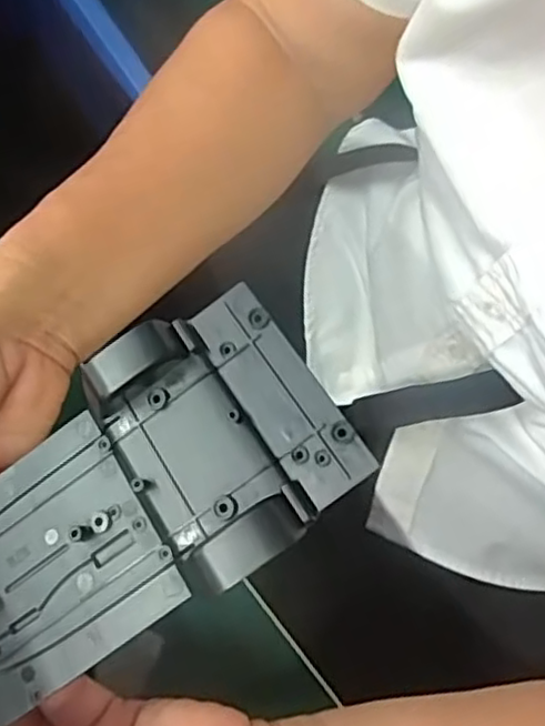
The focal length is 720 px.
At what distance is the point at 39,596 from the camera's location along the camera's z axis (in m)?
0.225

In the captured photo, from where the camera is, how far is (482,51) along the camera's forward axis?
273 millimetres

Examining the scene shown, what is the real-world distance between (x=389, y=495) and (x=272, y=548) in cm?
31.7

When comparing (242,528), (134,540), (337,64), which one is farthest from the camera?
(337,64)

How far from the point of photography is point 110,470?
0.748 ft

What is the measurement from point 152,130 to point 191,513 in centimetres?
16.5

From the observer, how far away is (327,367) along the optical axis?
1.777 feet

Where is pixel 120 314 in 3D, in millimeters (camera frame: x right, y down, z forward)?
(-63, -20, 289)

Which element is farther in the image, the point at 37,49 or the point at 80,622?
the point at 37,49

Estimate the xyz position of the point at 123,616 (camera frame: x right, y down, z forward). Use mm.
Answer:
(-46, 76, 218)

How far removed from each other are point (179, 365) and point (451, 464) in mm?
308

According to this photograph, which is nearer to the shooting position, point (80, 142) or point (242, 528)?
point (242, 528)

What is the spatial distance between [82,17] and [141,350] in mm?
727

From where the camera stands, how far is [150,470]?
0.223 m

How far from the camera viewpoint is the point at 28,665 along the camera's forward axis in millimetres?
221

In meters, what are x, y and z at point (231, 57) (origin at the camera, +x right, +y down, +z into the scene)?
(-0.019, -0.139, 0.314)

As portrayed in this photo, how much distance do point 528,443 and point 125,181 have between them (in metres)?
0.294

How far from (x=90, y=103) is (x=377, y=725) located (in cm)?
107.9

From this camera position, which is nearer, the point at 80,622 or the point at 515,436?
the point at 80,622

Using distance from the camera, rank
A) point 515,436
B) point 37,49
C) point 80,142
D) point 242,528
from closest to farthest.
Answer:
point 242,528
point 515,436
point 37,49
point 80,142

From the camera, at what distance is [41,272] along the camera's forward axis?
10.26 inches

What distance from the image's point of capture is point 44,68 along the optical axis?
40.94 inches

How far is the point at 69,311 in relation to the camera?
270mm
